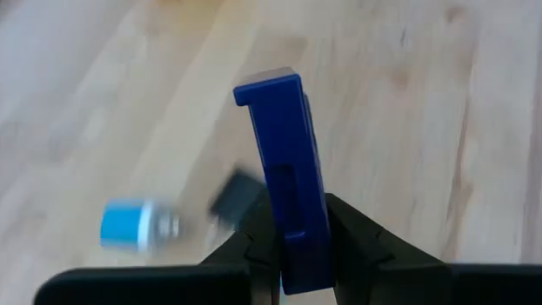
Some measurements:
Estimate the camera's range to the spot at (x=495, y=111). 21.7 cm
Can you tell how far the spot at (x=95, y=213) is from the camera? 21.9 cm
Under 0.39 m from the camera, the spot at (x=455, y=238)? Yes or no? yes
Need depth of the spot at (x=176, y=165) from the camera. 22.6 cm
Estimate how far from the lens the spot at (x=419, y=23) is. 25.2 cm
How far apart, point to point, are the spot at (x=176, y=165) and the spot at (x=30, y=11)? 25.4 cm
